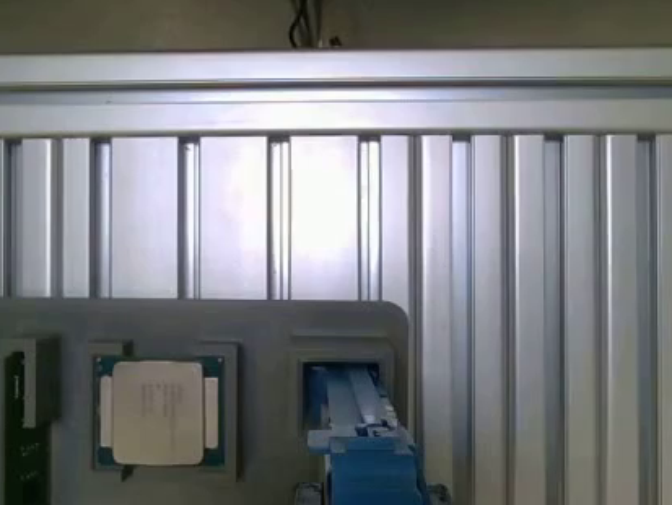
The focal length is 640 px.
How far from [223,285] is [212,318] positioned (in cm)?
1.6

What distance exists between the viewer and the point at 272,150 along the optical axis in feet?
0.922

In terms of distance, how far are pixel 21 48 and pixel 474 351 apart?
113.5 cm

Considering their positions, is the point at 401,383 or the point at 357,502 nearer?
the point at 357,502

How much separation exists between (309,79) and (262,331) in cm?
11.1

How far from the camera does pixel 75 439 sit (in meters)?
0.268

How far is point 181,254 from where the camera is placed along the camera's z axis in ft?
0.913

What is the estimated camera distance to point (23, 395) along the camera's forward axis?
0.247 m

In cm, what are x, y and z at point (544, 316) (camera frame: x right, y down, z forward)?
(8.9, 2.8, 27.7)

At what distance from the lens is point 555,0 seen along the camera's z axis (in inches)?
44.15

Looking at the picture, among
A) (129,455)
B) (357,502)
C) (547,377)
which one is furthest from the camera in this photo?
(547,377)

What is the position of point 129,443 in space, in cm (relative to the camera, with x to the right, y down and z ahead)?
(-8.3, 7.7, 25.4)

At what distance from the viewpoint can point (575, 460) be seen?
27.4 centimetres

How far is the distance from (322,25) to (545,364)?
3.136ft

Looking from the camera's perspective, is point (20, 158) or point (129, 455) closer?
point (129, 455)

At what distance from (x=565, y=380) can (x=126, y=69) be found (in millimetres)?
233

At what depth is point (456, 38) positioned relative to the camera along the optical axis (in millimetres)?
1115

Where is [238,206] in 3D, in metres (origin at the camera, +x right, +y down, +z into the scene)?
(-0.043, -0.020, 0.279)

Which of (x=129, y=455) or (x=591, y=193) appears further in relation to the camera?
(x=591, y=193)

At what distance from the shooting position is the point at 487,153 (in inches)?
11.00

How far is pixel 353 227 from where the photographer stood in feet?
0.913

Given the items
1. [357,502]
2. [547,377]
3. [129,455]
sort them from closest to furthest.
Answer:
[357,502]
[129,455]
[547,377]

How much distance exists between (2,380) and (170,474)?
3.07 inches
